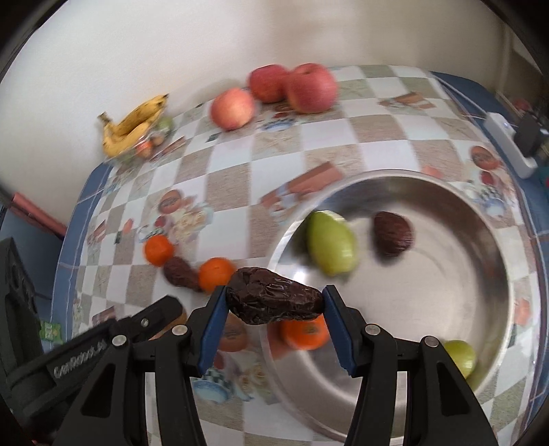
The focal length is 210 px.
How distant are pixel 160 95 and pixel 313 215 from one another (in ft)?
1.390

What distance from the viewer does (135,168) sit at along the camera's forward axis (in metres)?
0.377

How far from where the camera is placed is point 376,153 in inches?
7.88

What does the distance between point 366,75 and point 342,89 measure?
0.064m

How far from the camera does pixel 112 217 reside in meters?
0.332

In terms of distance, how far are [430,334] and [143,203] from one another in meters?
0.418

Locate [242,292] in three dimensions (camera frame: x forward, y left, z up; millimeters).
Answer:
(105, 16, -29)

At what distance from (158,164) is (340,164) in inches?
12.56

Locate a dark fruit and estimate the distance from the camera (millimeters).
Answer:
[393, 233], 148 millimeters

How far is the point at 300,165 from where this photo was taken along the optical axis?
0.226 m

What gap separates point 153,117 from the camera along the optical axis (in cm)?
33.4

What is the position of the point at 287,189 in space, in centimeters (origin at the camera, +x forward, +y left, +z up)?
(22.2, -1.5, 5.0)

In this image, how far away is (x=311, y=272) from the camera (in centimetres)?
18.1

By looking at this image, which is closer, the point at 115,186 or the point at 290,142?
the point at 290,142

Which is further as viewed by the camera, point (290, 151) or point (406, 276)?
point (290, 151)

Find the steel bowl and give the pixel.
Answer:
[487,246]

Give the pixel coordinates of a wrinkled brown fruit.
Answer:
(272, 301)

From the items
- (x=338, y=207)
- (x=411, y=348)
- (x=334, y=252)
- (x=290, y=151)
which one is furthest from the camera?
(x=290, y=151)

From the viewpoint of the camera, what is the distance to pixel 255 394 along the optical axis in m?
0.152

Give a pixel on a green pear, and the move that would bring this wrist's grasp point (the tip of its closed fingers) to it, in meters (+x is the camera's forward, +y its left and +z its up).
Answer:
(330, 242), offset (0.024, -0.041, 0.031)

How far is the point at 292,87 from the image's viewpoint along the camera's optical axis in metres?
0.235
